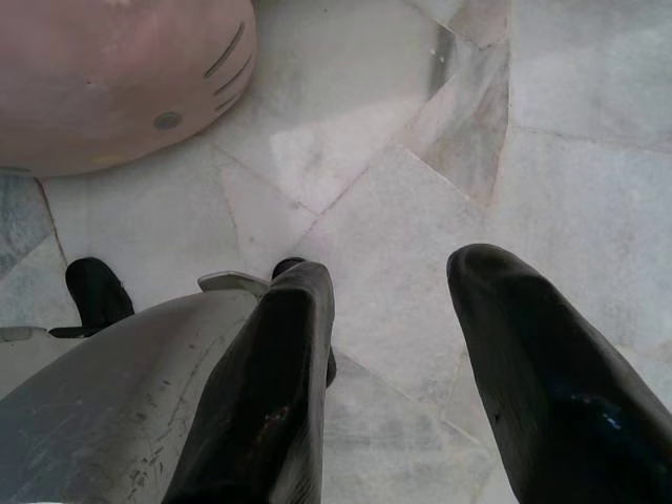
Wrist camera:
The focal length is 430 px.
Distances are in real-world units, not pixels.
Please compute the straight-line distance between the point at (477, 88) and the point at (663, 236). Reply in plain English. About 34.4 cm.
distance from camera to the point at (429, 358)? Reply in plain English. 61.6 cm from the camera.
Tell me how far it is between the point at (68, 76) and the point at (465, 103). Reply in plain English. Estimated: 48.2 cm.
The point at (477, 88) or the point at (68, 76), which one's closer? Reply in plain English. The nearer one is the point at (68, 76).
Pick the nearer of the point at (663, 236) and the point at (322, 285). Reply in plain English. The point at (322, 285), by the look of it.
